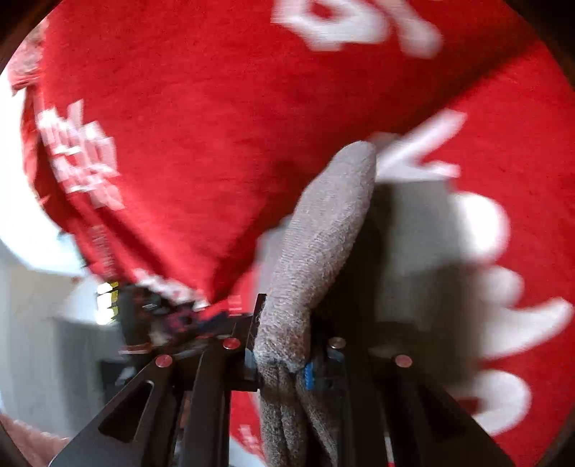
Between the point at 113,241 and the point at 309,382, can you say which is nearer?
the point at 309,382

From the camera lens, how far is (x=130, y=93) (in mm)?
158

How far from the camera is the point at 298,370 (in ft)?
0.25

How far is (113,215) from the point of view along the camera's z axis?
382 millimetres

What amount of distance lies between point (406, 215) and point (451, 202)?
4.5 centimetres

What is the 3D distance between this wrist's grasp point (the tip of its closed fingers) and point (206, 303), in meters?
0.66

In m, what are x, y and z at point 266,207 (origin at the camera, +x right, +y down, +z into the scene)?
(-0.022, -0.048, 0.284)

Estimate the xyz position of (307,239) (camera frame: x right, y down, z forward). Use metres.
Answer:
(0.012, -0.003, 0.108)

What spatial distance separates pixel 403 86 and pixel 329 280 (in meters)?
0.19

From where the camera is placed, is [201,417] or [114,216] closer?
[201,417]

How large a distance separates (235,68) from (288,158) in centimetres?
10.8

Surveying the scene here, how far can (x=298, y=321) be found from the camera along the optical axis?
87 millimetres

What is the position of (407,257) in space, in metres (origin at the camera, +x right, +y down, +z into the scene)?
(0.106, 0.011, 0.168)

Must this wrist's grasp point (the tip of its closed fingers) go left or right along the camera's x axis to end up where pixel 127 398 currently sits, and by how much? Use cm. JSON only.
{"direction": "left", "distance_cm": 5.3}

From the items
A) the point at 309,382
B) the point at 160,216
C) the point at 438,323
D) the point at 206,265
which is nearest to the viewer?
the point at 309,382

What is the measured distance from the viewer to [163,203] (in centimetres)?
29.6

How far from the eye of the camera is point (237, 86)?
160mm

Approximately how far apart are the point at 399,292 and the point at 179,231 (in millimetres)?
329

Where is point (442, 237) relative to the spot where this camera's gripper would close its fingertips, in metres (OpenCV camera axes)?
(0.128, -0.042, 0.017)

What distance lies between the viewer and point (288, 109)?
0.17 m

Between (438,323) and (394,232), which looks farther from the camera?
(394,232)

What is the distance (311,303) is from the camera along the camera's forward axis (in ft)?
0.31

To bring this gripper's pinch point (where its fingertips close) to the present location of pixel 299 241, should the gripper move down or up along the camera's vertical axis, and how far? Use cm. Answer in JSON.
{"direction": "up", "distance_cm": 3.8}

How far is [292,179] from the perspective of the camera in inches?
9.57

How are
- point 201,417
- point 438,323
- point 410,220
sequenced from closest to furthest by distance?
point 201,417, point 438,323, point 410,220

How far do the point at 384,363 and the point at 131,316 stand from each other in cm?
21.7

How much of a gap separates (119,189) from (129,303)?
0.762 ft
